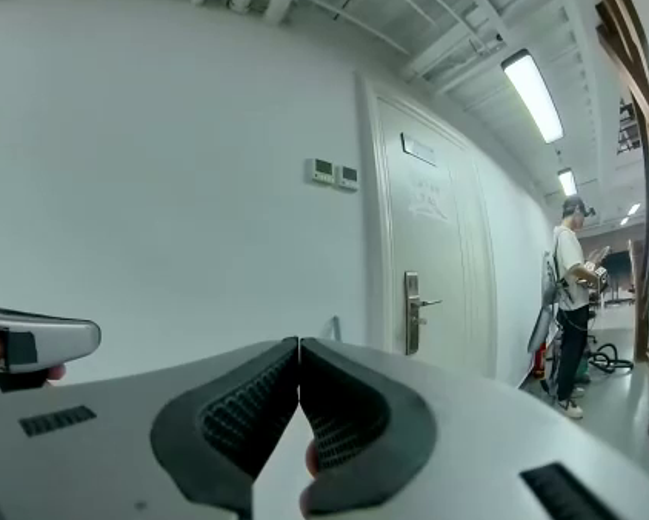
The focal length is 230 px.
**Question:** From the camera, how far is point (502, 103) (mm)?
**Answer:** 1619 mm

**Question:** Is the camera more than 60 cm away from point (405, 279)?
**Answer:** yes

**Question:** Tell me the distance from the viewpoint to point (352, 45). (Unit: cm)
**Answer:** 99.2 cm

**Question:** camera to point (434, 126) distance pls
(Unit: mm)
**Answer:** 1301 mm

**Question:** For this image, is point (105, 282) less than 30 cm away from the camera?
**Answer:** no

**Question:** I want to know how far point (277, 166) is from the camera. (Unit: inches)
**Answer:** 27.3 in

